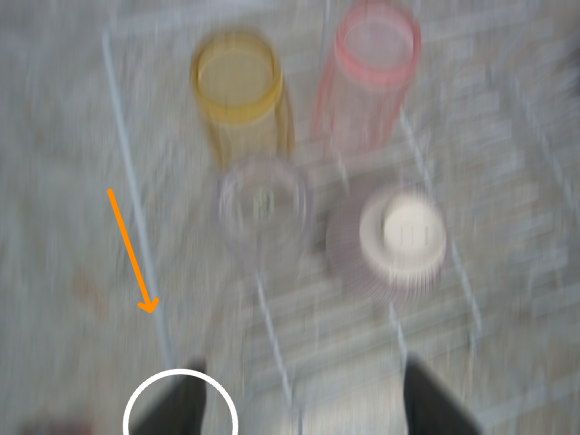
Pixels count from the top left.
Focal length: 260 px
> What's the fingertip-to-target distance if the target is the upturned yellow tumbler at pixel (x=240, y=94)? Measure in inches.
That's about 6.3 inches.
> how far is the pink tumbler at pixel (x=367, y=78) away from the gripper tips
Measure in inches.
It measures 7.1 inches.
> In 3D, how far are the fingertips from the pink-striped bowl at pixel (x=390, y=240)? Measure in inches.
About 4.9 inches straight-line.
